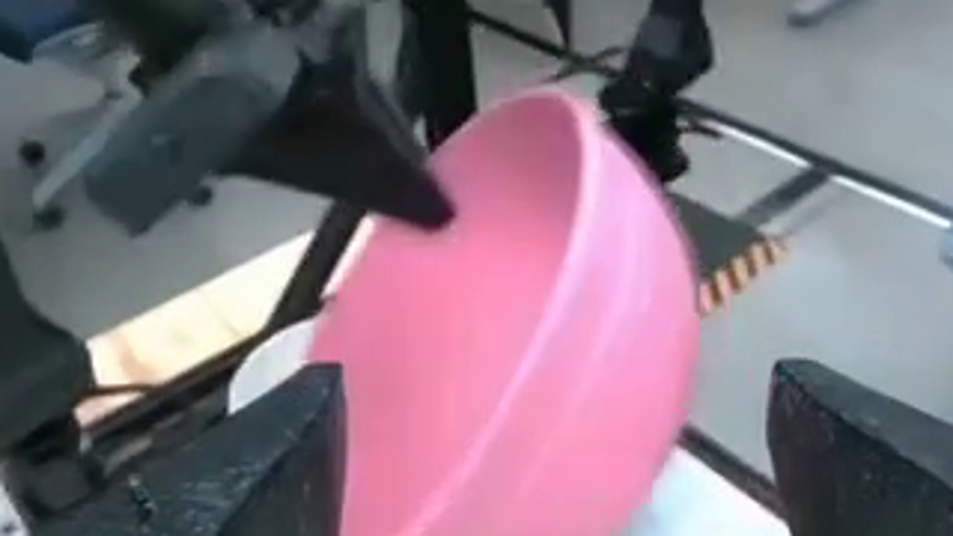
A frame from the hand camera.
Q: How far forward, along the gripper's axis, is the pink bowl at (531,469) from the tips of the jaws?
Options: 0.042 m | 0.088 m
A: 0.088 m
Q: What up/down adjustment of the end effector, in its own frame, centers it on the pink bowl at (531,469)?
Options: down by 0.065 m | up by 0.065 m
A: down by 0.065 m
